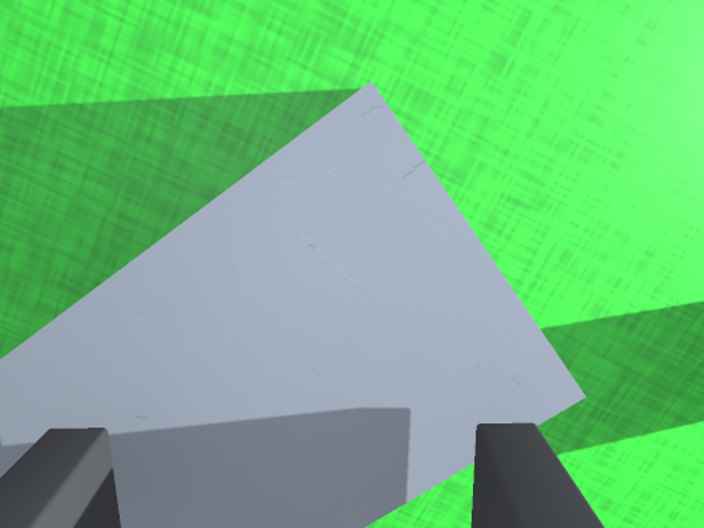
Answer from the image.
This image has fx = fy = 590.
The block - up or down from the gripper's centerline in the wrist image? Format: JSON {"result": "up"}
Which one, up or down in the camera frame, makes the tool point straight at the spot at (442,323)? Format: JSON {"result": "up"}
Quick one: lateral offset from the jaws to the spot at (442,323) (cm)? Format: JSON Use signs: + is right. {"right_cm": 2.1}
Looking at the gripper, is the spot at (211,443) off to its left or its right? Format: JSON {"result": "left"}
